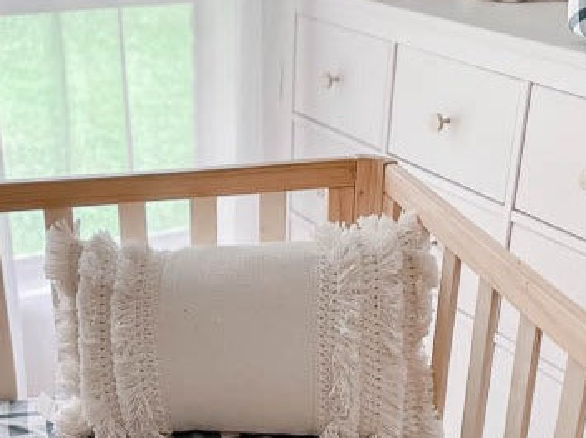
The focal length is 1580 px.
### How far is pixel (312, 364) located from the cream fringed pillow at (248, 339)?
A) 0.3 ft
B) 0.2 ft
A) 0.3 ft

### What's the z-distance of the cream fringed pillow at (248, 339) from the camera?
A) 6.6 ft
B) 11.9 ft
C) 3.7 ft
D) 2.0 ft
A) 6.6 ft

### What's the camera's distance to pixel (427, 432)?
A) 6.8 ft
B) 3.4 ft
A) 6.8 ft

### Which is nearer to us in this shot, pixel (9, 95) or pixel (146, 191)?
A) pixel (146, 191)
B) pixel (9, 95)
A) pixel (146, 191)

